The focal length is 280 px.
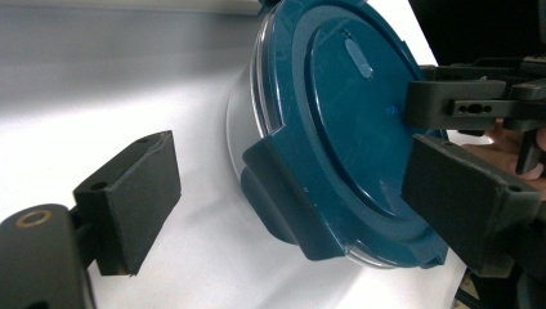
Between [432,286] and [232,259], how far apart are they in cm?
20.3

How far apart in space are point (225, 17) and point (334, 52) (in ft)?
0.355

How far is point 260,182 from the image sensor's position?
0.086 m

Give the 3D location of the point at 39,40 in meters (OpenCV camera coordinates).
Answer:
(-0.099, -0.048, 0.118)

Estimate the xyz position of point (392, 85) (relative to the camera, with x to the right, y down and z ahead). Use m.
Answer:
(0.067, -0.038, 0.154)

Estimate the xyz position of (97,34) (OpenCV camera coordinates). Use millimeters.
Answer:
(-84, -58, 134)

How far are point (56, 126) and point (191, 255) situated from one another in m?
0.079

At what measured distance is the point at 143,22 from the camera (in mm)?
150

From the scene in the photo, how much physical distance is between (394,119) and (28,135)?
0.163 metres

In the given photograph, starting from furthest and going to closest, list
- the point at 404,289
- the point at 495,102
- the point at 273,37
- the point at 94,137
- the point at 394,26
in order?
the point at 394,26
the point at 404,289
the point at 495,102
the point at 94,137
the point at 273,37

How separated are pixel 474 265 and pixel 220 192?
0.366ft

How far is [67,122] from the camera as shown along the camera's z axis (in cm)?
11.5

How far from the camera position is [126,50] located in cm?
14.0

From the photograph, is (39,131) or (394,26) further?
(394,26)

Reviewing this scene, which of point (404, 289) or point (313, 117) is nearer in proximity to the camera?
point (313, 117)

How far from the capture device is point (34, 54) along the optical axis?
0.115 m

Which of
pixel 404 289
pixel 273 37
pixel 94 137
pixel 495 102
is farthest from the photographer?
pixel 404 289

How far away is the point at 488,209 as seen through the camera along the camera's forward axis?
6.5 cm

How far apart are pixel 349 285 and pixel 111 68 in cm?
18.9

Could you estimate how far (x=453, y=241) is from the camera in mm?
76

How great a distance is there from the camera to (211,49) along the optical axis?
17.4 centimetres

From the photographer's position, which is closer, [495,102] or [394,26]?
[495,102]

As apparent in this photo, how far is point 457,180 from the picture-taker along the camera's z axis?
7.5 centimetres
